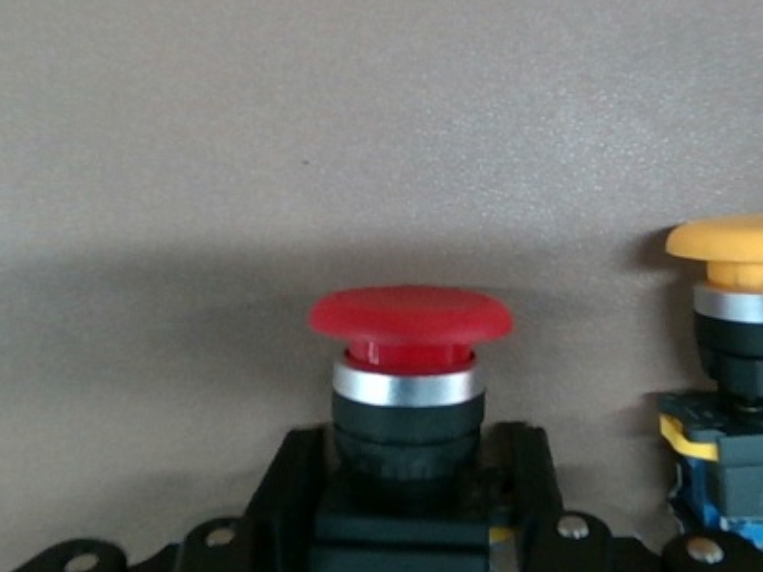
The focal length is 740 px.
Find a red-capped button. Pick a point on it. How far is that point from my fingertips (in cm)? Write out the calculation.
Where the fingertips would meet: at (414, 467), depth: about 16.4 cm
Red-capped button: at (410, 330), depth: about 12.8 cm
Forward = object depth - fingertip depth = 12.8 - 16.4 = -3.6 cm
Right of the fingertips: about 0.2 cm
Down from the fingertips: about -3.7 cm
Total distance = sqrt(forward^2 + right^2 + down^2) = sqrt((-3.6)^2 + 0.2^2 + (-3.7)^2) = 5.2 cm
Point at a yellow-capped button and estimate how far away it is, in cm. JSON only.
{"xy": [762, 253], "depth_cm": 13.1}
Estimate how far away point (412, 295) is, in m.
0.145
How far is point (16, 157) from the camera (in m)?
0.155
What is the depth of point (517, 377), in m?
0.156
